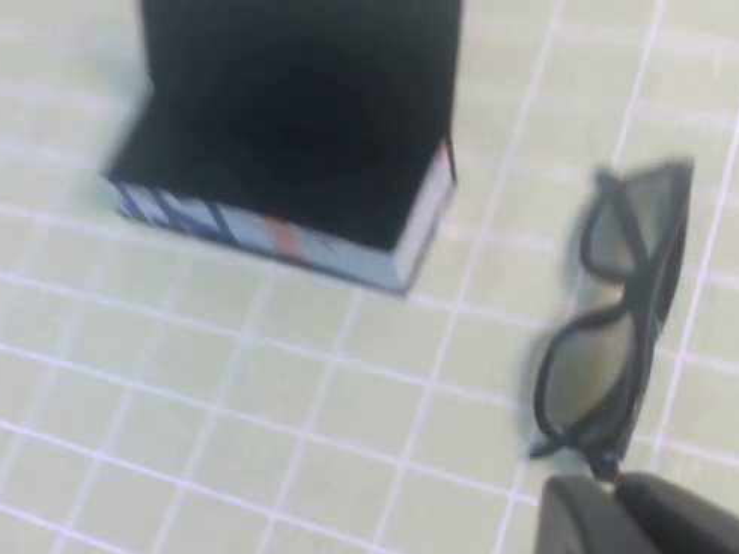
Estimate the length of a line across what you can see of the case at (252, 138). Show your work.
Real size ≈ 16.9 cm
Edge pixels: (128, 133), (452, 147)
Apparent size = √((452 - 128)² + (147 - 133)²) = 324 px
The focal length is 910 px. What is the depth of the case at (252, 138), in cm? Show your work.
Distance from the camera = focal length × real size / apparent size = 910 × 16.9 / 324 = 47.5 cm
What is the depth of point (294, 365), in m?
0.449
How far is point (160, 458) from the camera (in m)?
0.445
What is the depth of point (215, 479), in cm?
43.2
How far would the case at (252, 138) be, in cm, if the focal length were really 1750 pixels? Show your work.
Distance from the camera = focal length × real size / apparent size = 1750 × 16.9 / 324 = 91.3 cm
